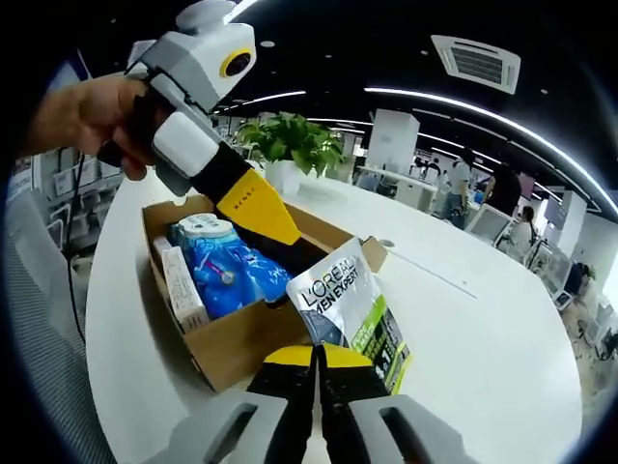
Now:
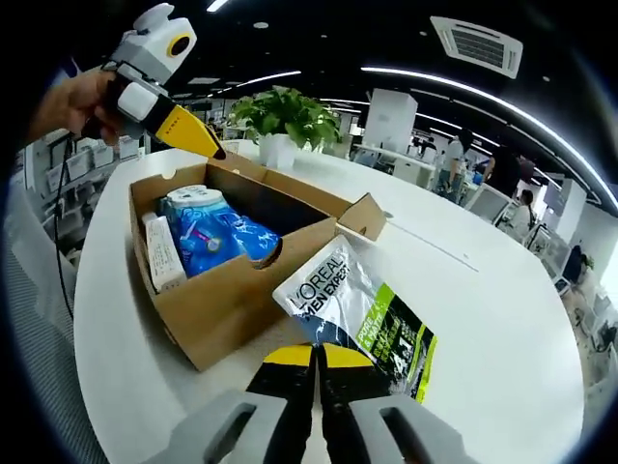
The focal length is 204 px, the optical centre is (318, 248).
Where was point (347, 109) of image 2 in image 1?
[350, 130]
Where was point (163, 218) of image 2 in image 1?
[178, 249]
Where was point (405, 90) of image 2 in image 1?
[407, 110]
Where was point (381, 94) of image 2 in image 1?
[384, 114]
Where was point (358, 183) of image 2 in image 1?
[360, 208]
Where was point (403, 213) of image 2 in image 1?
[404, 240]
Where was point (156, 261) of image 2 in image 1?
[176, 294]
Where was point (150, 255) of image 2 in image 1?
[169, 287]
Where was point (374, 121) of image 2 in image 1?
[377, 142]
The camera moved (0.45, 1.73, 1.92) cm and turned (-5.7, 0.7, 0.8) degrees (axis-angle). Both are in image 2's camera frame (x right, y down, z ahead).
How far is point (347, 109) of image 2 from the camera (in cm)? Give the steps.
In image 1: (350, 130)
Lens distortion: too large to triangulate
Depth by eye ~ 512.0 cm
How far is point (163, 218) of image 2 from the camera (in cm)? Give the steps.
In image 1: (178, 249)
Lens distortion: too large to triangulate
Depth by eye ~ 18.0 cm
